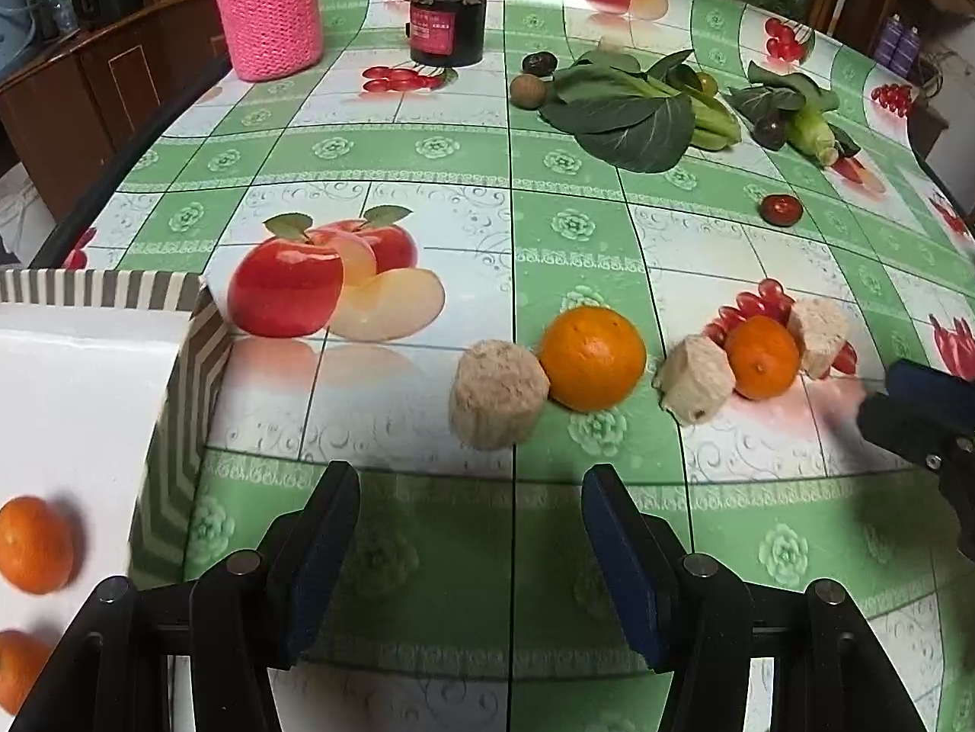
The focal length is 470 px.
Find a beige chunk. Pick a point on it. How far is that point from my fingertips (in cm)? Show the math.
Where the fingertips would meet: pixel (468, 484), depth ≈ 13.1 cm
Beige chunk: pixel (502, 388), depth ≈ 13.6 cm
Forward = object depth - fingertip depth = 13.6 - 13.1 = 0.5 cm
Right of the fingertips ≈ 1.0 cm
Down from the fingertips ≈ -2.7 cm
Distance = √(forward² + right² + down²) = √(0.5² + 1.0² + (-2.7)²) = 2.9 cm
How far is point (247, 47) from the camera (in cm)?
26.5
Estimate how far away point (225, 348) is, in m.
0.15
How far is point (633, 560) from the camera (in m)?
0.08
